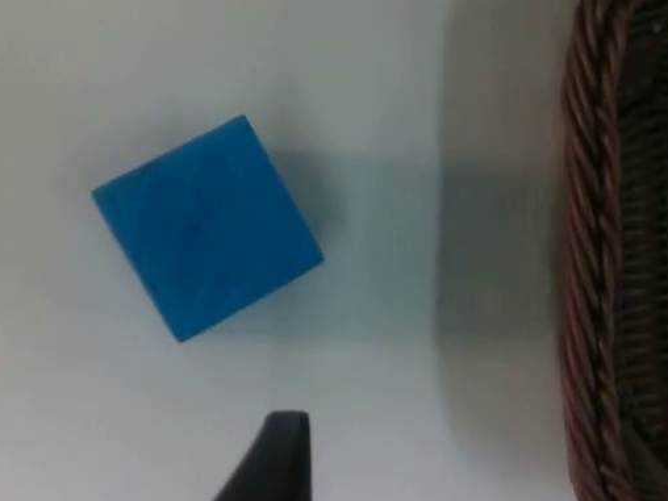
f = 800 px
**I want the one farther from the camera, the spot at (309, 350) or the blue cube at (207, 225).**
the spot at (309, 350)

**Estimate the distance that separates the blue cube at (207, 225) and the spot at (314, 76).**
about 86 mm

**How far away does the spot at (566, 309) sit from the point where this was shot?**
about 244 mm

